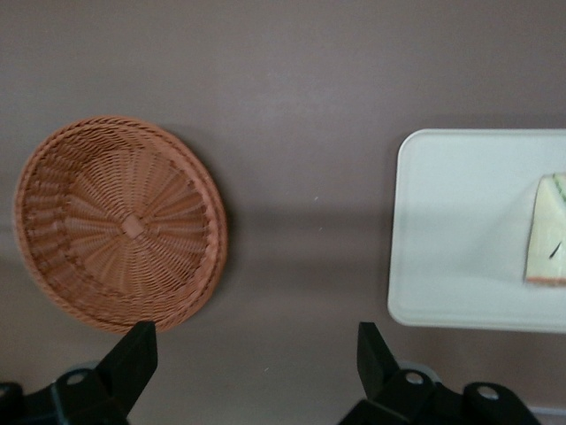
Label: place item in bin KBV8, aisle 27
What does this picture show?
A round brown woven basket and a white tray holding a pale wedge-shaped item sit on a grey surface, with two black gripper fingers at the bottom edge.
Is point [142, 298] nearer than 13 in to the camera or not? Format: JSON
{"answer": false}
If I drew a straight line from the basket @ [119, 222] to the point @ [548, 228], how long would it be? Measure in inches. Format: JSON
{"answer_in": 22.5}
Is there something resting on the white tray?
Yes, a pale wedge-shaped item is resting on it.
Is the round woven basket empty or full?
empty
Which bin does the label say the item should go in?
KBV8
